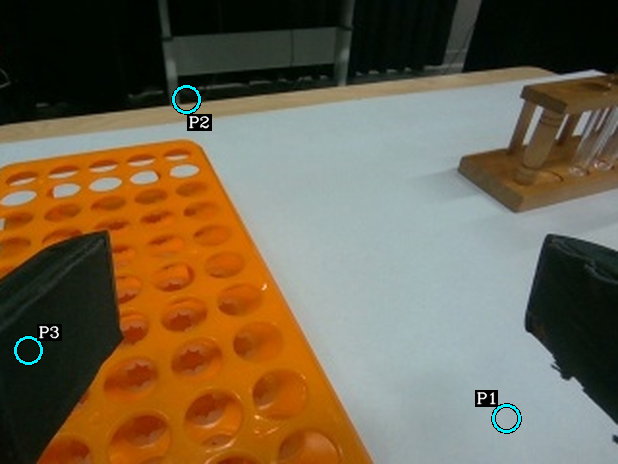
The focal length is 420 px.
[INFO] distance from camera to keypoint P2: 81 inches.
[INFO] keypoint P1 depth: 8 inches.
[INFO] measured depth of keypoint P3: 2 inches.
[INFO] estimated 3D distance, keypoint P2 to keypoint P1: 84 inches.
